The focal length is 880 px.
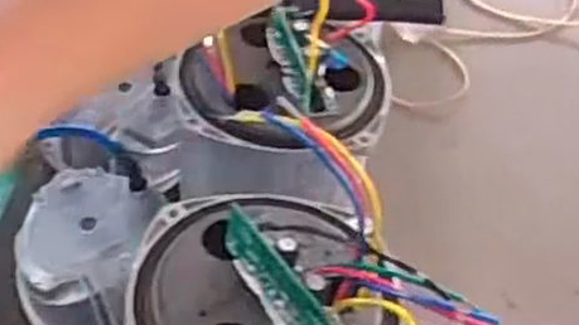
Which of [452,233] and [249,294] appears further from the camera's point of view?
[452,233]

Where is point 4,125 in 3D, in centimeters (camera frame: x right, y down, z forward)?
(-9.7, -1.3, 29.7)

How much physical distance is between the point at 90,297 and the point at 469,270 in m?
1.825

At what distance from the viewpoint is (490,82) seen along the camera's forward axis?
7.681 feet

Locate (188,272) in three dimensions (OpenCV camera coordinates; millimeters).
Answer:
(-51, 55, 443)

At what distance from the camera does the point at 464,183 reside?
2.333 meters

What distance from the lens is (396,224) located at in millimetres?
2301

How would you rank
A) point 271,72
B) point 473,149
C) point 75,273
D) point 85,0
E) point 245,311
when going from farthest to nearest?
point 473,149
point 75,273
point 271,72
point 245,311
point 85,0

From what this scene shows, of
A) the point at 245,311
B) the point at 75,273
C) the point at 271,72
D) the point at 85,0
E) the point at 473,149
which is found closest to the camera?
the point at 85,0

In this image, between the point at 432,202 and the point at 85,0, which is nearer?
the point at 85,0

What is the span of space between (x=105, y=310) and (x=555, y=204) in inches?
76.23

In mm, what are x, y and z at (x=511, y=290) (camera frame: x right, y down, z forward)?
(576, 332, 2330)

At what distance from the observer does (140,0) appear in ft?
1.041

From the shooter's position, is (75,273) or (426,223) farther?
(426,223)

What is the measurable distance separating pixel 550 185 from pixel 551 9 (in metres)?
0.503

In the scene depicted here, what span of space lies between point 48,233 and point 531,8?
205.1 cm

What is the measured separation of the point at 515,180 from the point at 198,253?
6.585ft

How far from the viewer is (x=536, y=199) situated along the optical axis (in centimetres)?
237.5

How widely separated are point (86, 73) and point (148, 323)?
155mm

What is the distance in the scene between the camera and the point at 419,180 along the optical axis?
2289 mm

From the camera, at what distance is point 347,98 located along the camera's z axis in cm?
54.4

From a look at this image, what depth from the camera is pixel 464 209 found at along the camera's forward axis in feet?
7.643

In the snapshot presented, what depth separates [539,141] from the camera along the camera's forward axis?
2.381 m
